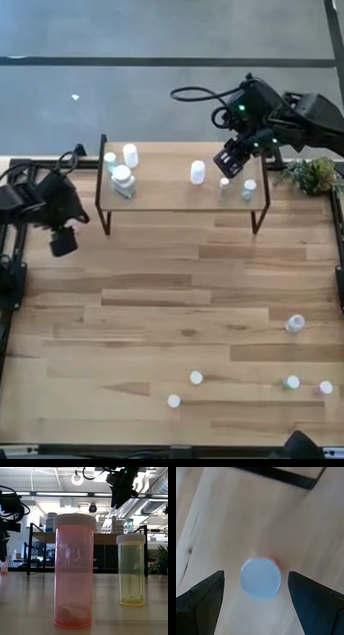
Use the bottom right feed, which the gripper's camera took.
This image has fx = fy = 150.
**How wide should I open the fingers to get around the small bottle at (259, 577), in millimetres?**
25 millimetres.

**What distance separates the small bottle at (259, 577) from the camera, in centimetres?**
9.3 centimetres.

